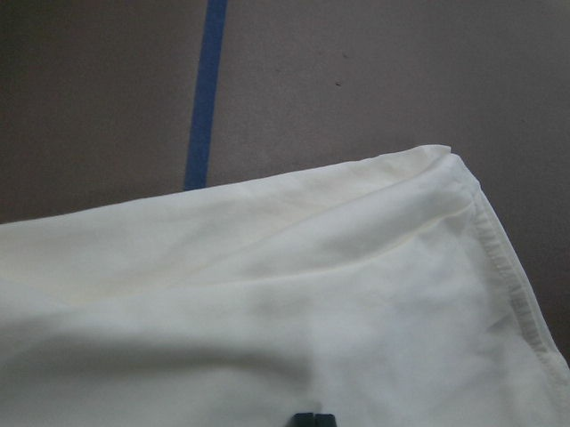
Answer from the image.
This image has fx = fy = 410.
Operator: What's the range from the camera to the surface at column 321, row 139?
Robot: About 22.5 centimeters.
Operator: Let me know the depth of the surface at column 364, row 389.
Robot: 17.7 centimeters or so.
Operator: Straight-line distance, the surface at column 553, row 215 to the surface at column 535, row 383?
Robot: approx 11.7 centimeters
Operator: For the surface at column 535, row 383 and the surface at column 189, row 414, how much farther from the camera is the first?
Robot: Roughly 7.8 centimeters.
